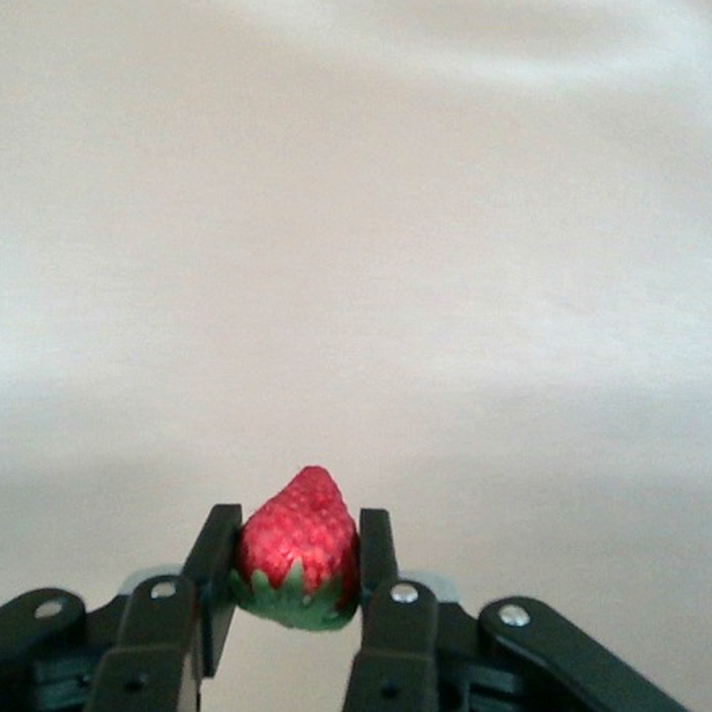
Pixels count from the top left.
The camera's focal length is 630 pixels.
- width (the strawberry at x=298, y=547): 3 cm
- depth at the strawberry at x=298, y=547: 13 cm
